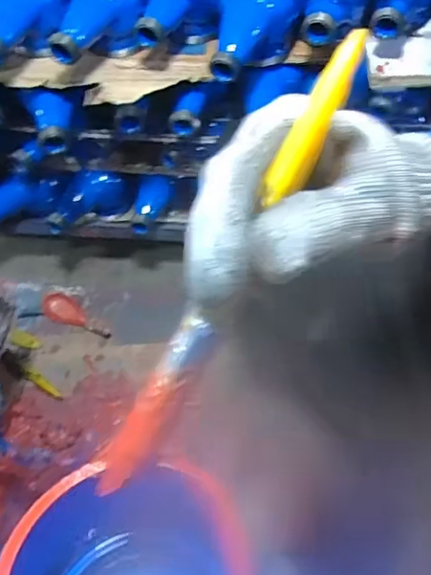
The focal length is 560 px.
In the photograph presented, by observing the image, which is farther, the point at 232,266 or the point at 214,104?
the point at 214,104

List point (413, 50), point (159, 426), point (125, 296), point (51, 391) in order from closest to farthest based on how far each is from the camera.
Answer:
point (159, 426)
point (413, 50)
point (51, 391)
point (125, 296)

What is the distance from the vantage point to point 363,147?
213 millimetres

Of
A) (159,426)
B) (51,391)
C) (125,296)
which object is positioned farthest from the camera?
(125,296)

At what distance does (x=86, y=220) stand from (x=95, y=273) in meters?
0.107

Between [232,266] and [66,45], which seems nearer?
[232,266]

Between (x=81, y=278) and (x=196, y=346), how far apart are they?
726mm

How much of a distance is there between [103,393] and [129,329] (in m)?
0.095

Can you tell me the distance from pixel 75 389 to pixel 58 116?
14.58 inches

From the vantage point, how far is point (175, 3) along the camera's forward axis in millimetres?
538

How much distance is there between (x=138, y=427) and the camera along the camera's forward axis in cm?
20.2

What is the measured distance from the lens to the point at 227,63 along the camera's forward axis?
1.654 ft

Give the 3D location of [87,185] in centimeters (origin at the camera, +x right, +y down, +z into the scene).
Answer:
(-17.9, -14.4, 78.4)

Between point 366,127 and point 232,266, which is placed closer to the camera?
point 232,266

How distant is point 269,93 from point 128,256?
0.398 metres

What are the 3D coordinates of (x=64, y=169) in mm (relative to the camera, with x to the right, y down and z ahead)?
(-207, -162, 766)

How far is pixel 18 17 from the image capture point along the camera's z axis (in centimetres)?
56.6

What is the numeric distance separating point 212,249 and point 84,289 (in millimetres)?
723

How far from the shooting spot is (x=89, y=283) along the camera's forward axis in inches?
34.73

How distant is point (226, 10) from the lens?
533mm

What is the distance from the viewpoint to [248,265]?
18.0 centimetres

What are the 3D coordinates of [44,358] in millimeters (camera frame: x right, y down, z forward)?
(-233, 92, 811)

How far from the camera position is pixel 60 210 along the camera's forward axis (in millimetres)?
808
